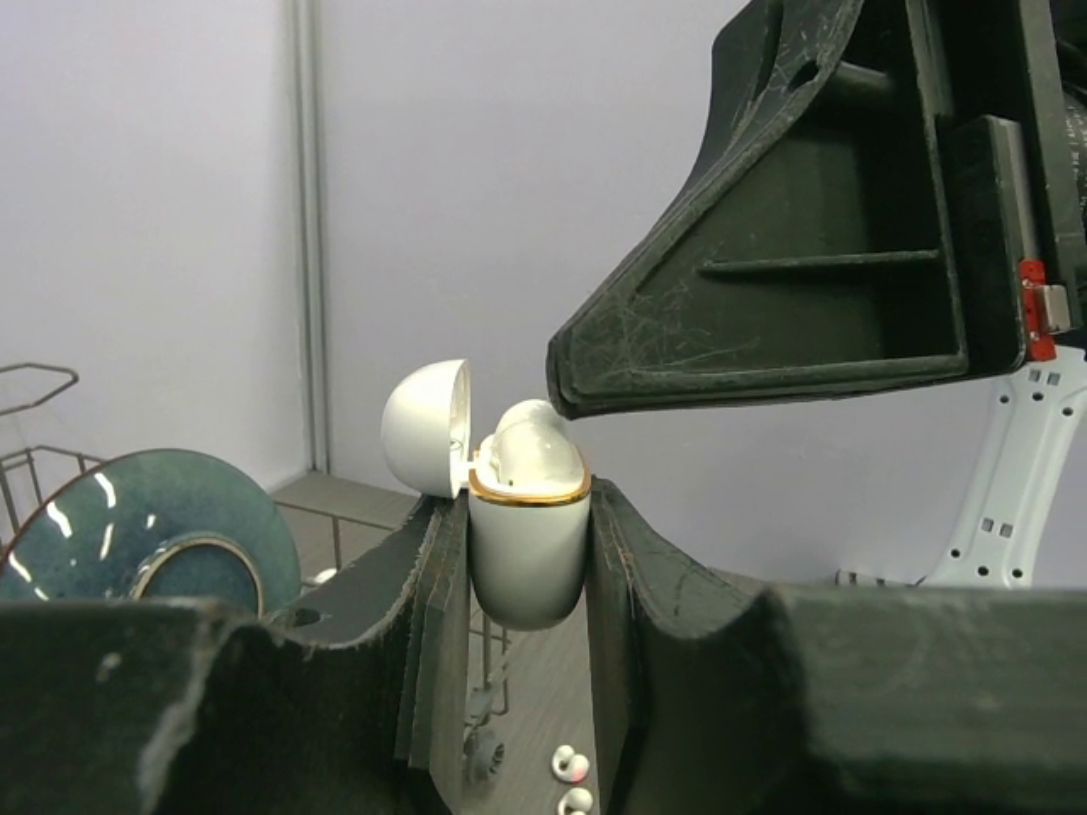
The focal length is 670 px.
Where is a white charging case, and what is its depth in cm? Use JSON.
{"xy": [527, 479], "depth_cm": 11.7}
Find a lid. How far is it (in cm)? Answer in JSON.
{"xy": [428, 408], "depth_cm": 11.3}
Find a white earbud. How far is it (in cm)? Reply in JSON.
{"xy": [568, 763], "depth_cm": 48.1}
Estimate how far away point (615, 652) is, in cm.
7.8
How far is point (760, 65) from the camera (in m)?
0.153
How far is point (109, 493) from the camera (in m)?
0.385
